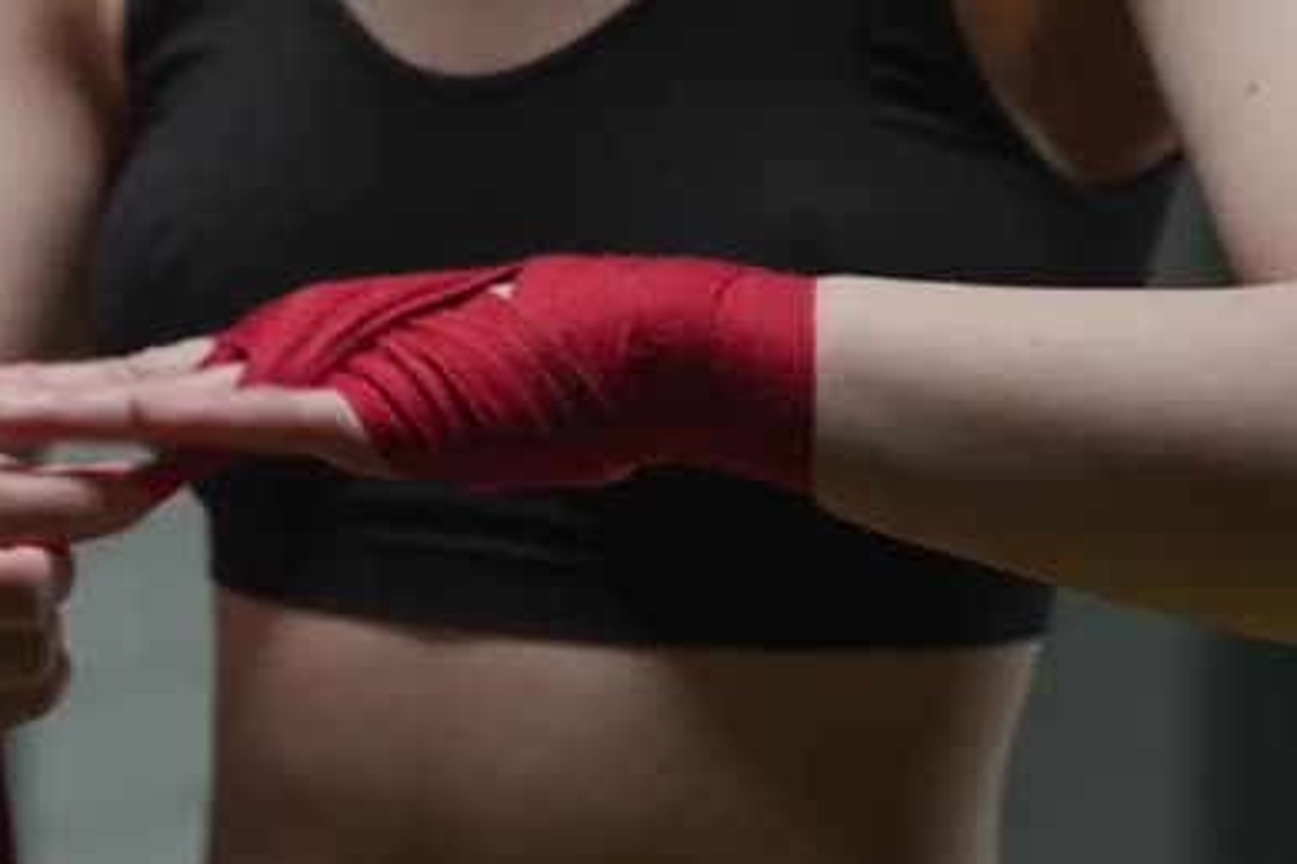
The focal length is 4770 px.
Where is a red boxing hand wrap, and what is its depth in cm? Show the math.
Position in the image: (558, 365)
Edge pixels: (211, 358), (811, 378)
Apparent span = √((811 − 211)² + (378 − 358)²) = 600 px
Actual span ≈ 16.0 cm
Distance from the camera = focal length × actual span / apparent span = 4770 × 16.0 / 600 = 127.2 cm
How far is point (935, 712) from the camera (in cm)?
143.5
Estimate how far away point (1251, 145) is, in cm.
127.8
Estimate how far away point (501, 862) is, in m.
1.438
